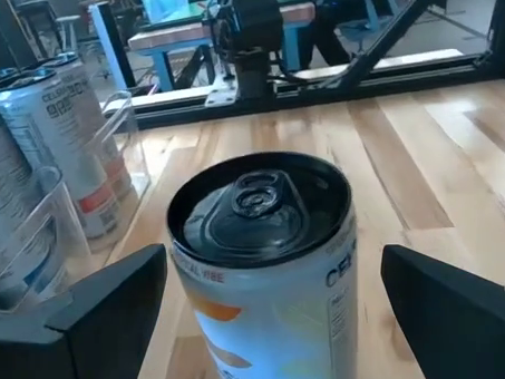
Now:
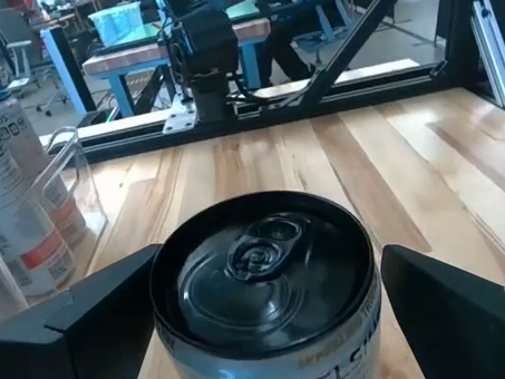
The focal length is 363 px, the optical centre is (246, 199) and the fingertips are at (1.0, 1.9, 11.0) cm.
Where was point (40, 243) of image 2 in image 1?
[95, 191]
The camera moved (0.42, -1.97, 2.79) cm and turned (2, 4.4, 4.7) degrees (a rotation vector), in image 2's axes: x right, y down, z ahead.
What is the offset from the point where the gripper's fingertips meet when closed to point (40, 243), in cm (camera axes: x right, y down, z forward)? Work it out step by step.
Match in image 1: (95, 191)
Lens distortion: small
Without the rotation = (95, 191) rotated by (-2, -4.4, -4.7) degrees = (61, 218)
Disparity in y = 218 - 243 = -25 px
Pixels from centre = 218 - 199 = 19 px
Depth = (focal length * move down - pixels from centre * move ahead) / disparity = (363 * (-1.97) - 19 * 2.79) / (-25) = (-715.11 - 53.01) / (-25) = -768.12 / (-25) = 30.7 cm
Right of the camera: about -17.6 cm
Down from the camera: about 3.8 cm
Offset = (right, down, depth) - fingertips = (-17.6, 3.8, 30.7) - (1.0, 1.9, 11.0) = (-18.6, 1.9, 19.7) cm
Between the fingers? no
